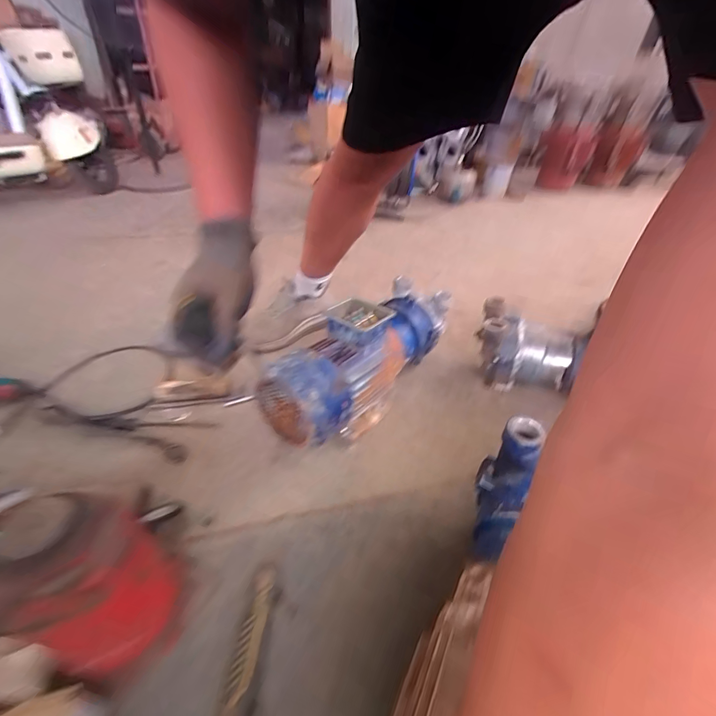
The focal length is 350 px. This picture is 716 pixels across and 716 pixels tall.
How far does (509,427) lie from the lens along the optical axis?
478mm

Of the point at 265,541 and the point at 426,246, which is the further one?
the point at 426,246

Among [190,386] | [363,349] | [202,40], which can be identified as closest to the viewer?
[202,40]

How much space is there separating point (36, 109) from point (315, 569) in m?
2.803

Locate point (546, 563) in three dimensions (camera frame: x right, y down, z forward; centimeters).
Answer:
(6.9, 7.5, 12.8)

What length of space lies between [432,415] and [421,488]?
18.5cm

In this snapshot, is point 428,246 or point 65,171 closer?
point 428,246

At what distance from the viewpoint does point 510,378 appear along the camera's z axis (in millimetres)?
769

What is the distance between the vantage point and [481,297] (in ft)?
5.591

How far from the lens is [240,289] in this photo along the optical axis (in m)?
0.378

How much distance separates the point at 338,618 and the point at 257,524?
0.181 m

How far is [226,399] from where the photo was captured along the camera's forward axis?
76.5 cm

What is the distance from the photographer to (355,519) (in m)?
0.562

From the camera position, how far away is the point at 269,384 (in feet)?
1.907

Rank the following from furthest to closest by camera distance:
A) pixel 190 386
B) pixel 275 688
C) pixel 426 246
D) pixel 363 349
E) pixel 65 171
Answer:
pixel 65 171
pixel 426 246
pixel 190 386
pixel 363 349
pixel 275 688

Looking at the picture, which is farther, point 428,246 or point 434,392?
point 428,246

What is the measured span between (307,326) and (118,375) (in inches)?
18.16

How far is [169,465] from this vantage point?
24.98 inches

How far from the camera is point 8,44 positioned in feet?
5.148

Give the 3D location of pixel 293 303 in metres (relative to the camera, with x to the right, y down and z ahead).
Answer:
(-0.169, -0.143, 0.917)

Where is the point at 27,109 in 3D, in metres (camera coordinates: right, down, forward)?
(-1.744, -1.309, 1.848)

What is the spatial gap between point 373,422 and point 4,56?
2.406 metres

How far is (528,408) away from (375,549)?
519mm
